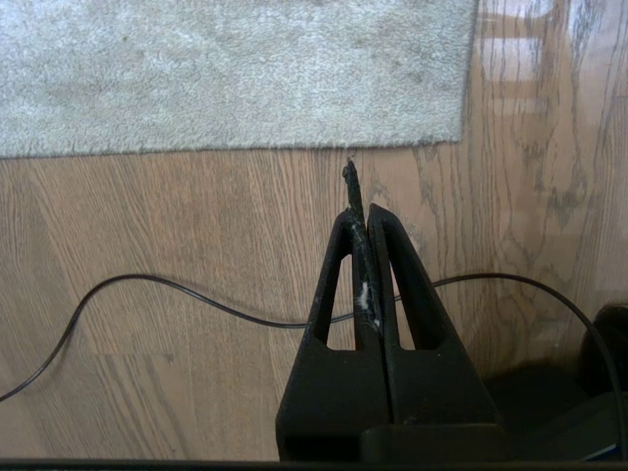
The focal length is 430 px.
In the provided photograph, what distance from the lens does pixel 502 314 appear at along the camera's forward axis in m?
0.533

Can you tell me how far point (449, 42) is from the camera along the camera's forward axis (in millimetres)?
399

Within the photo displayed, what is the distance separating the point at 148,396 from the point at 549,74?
0.662m

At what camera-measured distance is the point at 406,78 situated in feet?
1.339

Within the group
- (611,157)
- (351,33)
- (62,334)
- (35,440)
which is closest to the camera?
(351,33)

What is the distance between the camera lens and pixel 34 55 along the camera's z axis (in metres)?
0.441

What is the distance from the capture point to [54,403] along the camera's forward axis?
65.0 centimetres

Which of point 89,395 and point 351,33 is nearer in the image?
point 351,33

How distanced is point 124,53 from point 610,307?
0.632 metres

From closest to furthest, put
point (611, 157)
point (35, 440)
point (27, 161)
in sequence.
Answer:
point (611, 157) → point (27, 161) → point (35, 440)

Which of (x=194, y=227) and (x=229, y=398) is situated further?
(x=229, y=398)

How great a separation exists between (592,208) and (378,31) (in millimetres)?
312

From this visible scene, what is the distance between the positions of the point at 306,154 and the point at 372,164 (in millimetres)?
74

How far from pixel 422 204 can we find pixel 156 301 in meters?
0.363

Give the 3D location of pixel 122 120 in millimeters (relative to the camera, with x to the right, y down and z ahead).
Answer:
(-205, -123, 461)

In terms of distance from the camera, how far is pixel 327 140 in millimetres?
436

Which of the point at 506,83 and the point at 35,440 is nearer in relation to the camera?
the point at 506,83

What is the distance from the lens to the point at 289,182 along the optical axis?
0.485 metres

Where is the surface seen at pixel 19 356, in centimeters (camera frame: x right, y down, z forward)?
(-42.4, 17.4, 61.7)

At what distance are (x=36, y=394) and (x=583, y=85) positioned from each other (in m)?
0.829

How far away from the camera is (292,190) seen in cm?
48.8

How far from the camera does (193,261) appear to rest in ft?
1.749

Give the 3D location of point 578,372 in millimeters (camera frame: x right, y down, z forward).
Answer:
(359, 187, 555)
